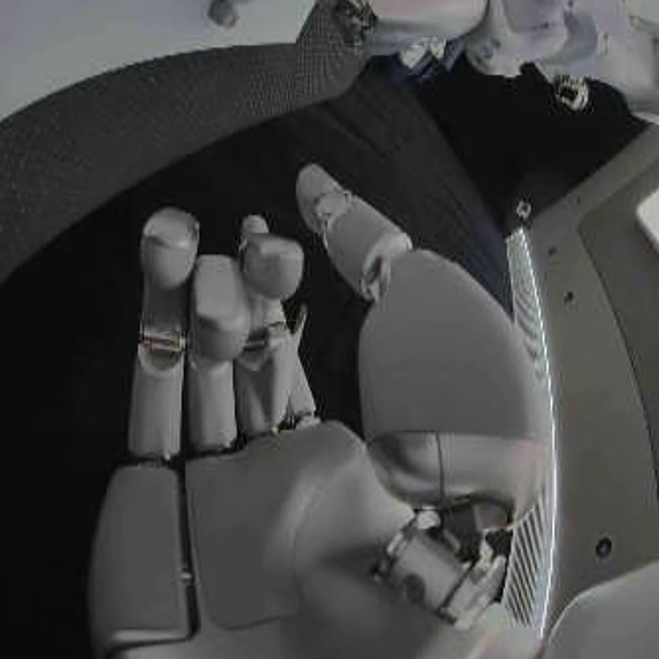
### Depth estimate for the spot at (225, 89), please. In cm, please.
24.2 cm

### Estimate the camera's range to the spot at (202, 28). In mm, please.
144 mm

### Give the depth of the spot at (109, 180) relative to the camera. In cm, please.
18.8 cm

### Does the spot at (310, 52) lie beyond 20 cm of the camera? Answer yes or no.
Yes

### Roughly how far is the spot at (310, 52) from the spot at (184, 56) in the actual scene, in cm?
24.3 cm

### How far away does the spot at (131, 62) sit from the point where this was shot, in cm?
11.7 cm

